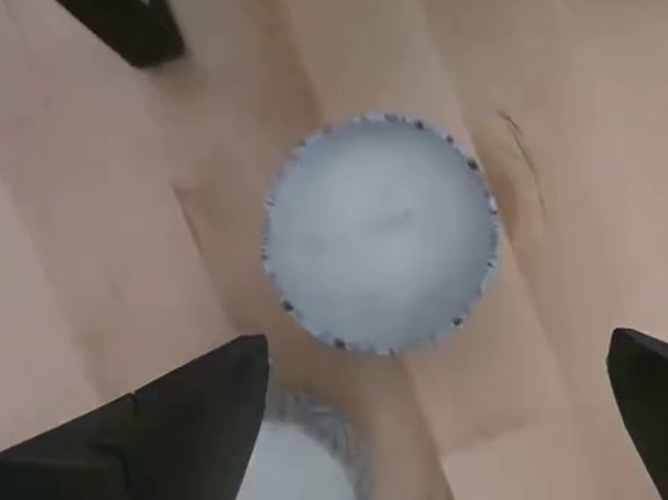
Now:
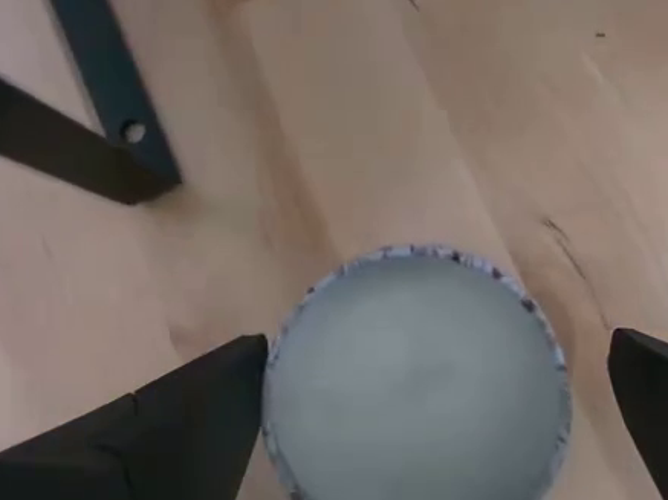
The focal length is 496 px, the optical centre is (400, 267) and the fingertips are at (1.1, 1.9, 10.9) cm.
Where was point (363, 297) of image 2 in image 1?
[345, 153]
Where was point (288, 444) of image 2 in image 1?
[281, 267]
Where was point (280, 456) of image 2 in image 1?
[274, 276]
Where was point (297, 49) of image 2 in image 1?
out of view
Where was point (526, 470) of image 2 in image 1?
[462, 288]
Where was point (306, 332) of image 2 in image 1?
[297, 180]
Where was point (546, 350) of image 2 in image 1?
[482, 199]
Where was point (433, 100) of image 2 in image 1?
[417, 3]
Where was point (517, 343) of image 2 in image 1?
[461, 196]
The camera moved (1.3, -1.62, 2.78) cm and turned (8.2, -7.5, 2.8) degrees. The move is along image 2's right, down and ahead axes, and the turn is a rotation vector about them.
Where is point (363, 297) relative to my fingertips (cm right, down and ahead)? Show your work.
Same point in image 1: (345, 153)
Lens distortion: small
With the camera's turn undone = (345, 153) rotated by (-8.2, 7.5, -2.8) degrees = (407, 228)
Shift in y = 228 - 297 = -69 px
Pixels from centre = 228 - 267 = -39 px
Depth = (focal length * move down - pixels from centre * move ahead) / shift = (496 * (-1.62) - (-39) * 2.78) / (-69) = (-803.52 - (-108.42)) / (-69) = -695.1 / (-69) = 10.1 cm
Right of the camera = (x - centre x) * depth / focal length = (363 - 400) * 10.1 / 496 = -0.8 cm
Down from the camera = (y - centre y) * depth / focal length = (297 - 267) * 10.1 / 496 = 0.6 cm
Offset = (right, down, depth) - fingertips = (-0.8, 0.6, 10.1) - (1.1, 1.9, 10.9) = (-1.9, -1.3, -0.8) cm
Is that point where the fingertips would close? maybe
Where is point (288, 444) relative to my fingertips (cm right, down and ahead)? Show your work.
Same point in image 1: (281, 267)
Lens distortion: small
With the camera's turn undone = (281, 267) rotated by (-8.2, 7.5, -2.8) degrees = (349, 342)
Shift in y = 342 - 444 = -102 px
Pixels from centre = 342 - 267 = 75 px
Depth = (focal length * move down - pixels from centre * move ahead) / shift = (496 * (-1.62) - 75 * 2.78) / (-102) = (-803.52 - 208.5) / (-102) = -1012.02 / (-102) = 9.9 cm
Right of the camera = (x - centre x) * depth / focal length = (288 - 400) * 9.9 / 496 = -2.2 cm
Down from the camera = (y - centre y) * depth / focal length = (444 - 267) * 9.9 / 496 = 3.5 cm
Offset = (right, down, depth) - fingertips = (-2.2, 3.5, 9.9) - (1.1, 1.9, 10.9) = (-3.3, 1.6, -1.0) cm
Is that point where the fingertips would close? maybe
